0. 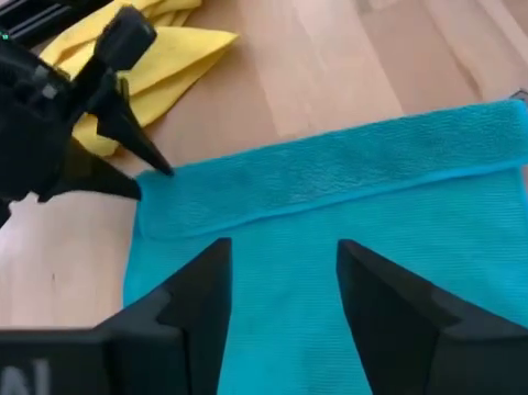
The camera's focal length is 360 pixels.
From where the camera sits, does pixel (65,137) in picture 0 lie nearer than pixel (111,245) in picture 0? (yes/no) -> yes
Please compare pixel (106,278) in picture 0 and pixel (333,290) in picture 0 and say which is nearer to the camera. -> pixel (333,290) in picture 0
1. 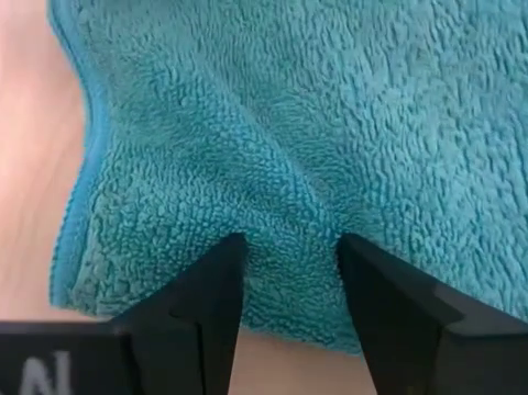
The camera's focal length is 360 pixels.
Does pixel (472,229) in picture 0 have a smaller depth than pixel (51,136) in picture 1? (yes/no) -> no
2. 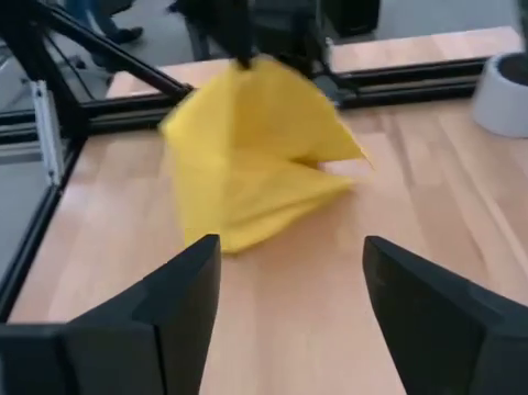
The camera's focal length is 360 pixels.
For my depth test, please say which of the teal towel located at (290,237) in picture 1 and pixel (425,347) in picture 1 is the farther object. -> the teal towel located at (290,237) in picture 1
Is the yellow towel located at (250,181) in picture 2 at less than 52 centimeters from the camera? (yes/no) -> yes
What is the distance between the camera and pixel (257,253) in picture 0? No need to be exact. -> 27 centimeters
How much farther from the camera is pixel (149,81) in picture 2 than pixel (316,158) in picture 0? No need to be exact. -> 26 centimeters
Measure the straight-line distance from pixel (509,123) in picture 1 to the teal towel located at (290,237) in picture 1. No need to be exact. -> 8 centimeters
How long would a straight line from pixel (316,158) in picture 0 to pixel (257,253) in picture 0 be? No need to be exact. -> 8 centimeters
